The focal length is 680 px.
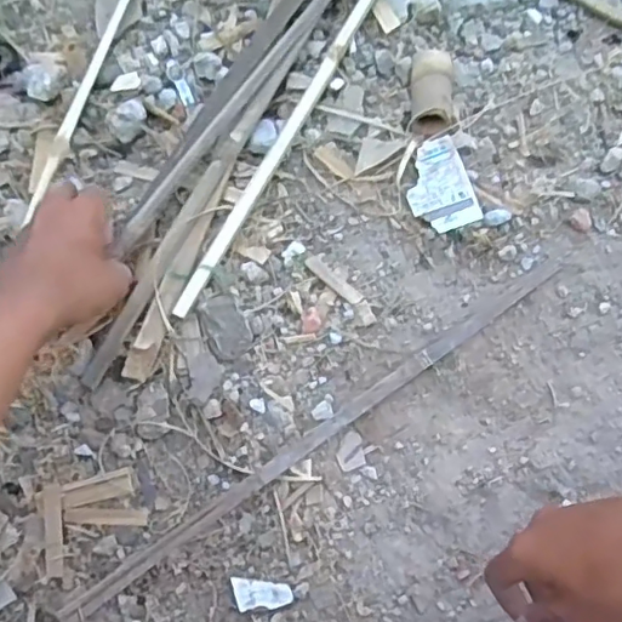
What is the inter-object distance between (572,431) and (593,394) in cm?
3.7

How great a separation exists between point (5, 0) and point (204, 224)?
1.036 ft

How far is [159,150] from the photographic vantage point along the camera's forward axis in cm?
65.7

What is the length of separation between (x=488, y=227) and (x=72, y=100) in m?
0.399

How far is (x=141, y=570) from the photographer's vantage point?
52.3 centimetres

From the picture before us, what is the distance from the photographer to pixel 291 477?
1.808 feet

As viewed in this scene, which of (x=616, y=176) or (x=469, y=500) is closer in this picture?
(x=469, y=500)

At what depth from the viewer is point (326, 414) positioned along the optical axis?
0.576 metres

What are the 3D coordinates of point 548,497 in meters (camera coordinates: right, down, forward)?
(0.197, 0.155, 0.552)

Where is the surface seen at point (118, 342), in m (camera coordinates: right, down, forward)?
(-0.165, 0.027, 0.587)

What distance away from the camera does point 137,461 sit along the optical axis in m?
0.569

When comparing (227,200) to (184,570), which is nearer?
(184,570)

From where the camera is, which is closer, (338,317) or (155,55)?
(338,317)

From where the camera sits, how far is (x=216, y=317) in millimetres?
586

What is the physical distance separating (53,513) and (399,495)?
281mm

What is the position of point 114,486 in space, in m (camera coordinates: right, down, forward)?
(-0.162, 0.145, 0.558)

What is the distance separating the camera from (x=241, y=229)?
2.033 feet

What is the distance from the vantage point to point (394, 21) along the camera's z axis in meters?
0.678

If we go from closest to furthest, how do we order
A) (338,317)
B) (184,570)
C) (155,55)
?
(184,570) → (338,317) → (155,55)

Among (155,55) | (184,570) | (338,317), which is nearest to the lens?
(184,570)

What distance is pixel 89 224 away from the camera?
51.7 cm

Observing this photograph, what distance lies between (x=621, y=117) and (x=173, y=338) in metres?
0.466

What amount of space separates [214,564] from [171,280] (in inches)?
9.44
